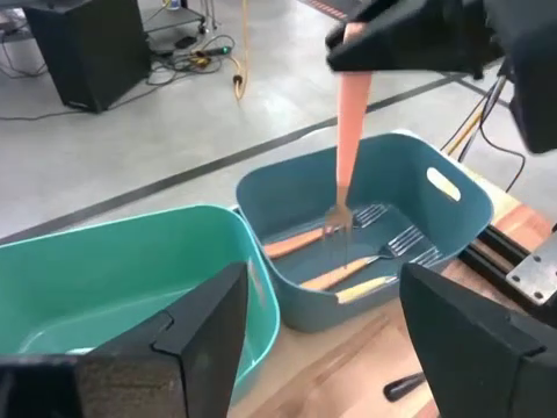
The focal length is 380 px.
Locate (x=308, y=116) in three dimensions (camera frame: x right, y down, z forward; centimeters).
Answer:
(18.2, -56.4, 230.1)

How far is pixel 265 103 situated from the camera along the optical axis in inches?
94.52

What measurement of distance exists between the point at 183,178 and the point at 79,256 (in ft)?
5.068

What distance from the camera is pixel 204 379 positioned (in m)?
0.069

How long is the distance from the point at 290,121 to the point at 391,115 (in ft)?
2.090

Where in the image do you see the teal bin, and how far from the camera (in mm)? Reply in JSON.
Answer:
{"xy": [462, 215], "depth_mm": 459}

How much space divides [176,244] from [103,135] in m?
1.977

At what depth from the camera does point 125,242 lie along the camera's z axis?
1.298 feet

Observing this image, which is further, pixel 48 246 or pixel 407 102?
pixel 407 102

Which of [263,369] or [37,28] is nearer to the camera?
[263,369]

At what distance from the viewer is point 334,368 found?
40.0 centimetres

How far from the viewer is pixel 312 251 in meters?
0.505

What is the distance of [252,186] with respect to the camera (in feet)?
1.456

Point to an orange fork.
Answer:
(345, 138)

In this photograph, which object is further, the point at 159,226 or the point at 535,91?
the point at 159,226

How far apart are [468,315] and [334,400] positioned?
35.3cm

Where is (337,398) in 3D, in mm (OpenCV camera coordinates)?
(60, 194, 379)

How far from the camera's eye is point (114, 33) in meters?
2.190

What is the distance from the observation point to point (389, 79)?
8.681 ft
